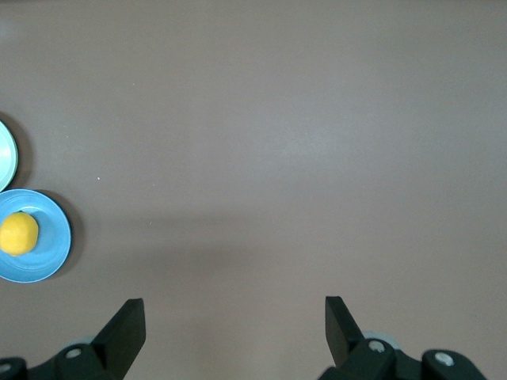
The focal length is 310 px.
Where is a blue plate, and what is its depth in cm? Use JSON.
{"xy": [51, 253], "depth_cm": 65.0}
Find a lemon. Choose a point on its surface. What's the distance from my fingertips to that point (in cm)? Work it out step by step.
Where the fingertips would meet: at (235, 302), depth ~ 16.4 cm
Lemon: at (17, 233), depth ~ 59.9 cm
Ahead = object depth - fingertip depth = 59.9 - 16.4 = 43.5 cm
Right of the fingertips ~ -45.8 cm
Down from the fingertips ~ 2.3 cm
Total distance = sqrt(ahead**2 + right**2 + down**2) = sqrt(43.5**2 + (-45.8)**2 + 2.3**2) = 63.2 cm
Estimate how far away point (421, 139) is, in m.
0.630
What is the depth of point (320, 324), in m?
0.664
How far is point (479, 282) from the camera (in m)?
0.654
